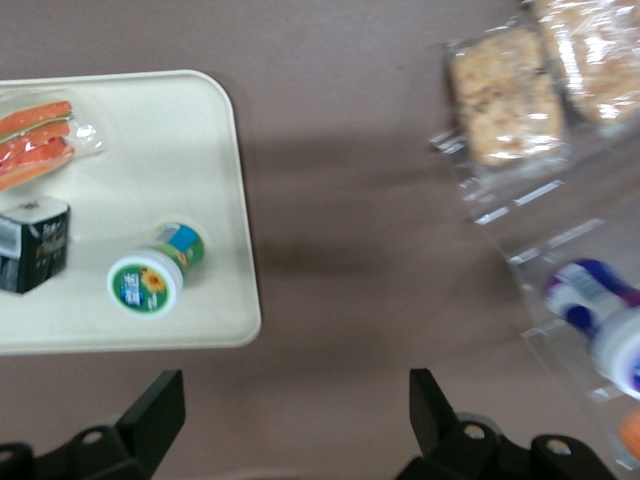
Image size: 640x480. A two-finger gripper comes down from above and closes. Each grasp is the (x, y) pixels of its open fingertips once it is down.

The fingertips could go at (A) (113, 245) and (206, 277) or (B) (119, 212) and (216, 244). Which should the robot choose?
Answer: A

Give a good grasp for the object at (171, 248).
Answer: [[120, 241], [193, 298]]

